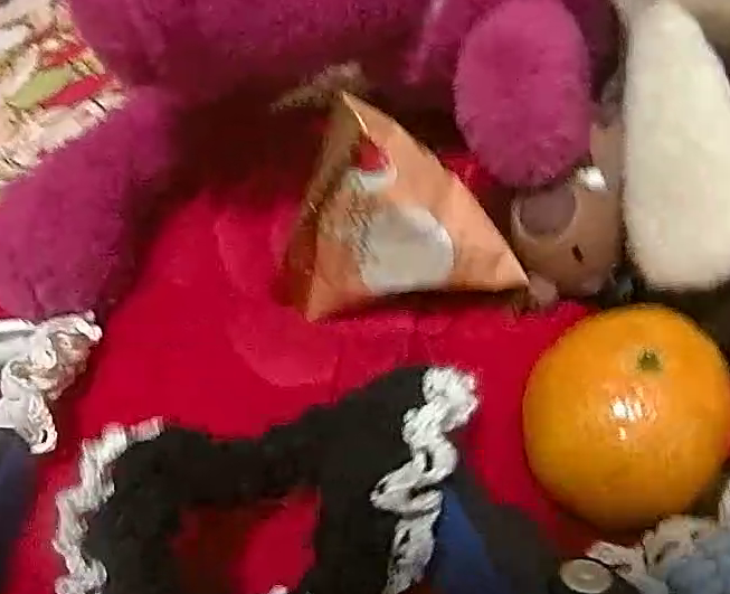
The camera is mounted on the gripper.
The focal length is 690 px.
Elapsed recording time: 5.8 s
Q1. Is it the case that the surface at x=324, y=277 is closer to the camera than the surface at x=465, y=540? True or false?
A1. false

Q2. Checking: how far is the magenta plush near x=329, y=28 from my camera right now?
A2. I'd estimate 14.6 centimetres.

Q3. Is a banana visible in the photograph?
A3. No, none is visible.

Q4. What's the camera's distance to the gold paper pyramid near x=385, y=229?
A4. Its depth is about 14.1 centimetres.

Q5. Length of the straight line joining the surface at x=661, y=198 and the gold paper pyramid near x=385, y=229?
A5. I get 5.6 centimetres.

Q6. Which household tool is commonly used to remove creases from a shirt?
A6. A clothes iron.

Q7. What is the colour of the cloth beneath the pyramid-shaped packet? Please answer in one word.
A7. Red

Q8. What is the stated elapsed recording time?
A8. The elapsed recording time is 5.8 s.

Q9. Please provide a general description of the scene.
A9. Several soft and small items are gathered closely together on a piece of cloth. A magenta plush lies along the top, with a gold pyramid-shaped packet in front of it and an orange citrus fruit to the right. A black knitted item with white trim lies in the foreground.

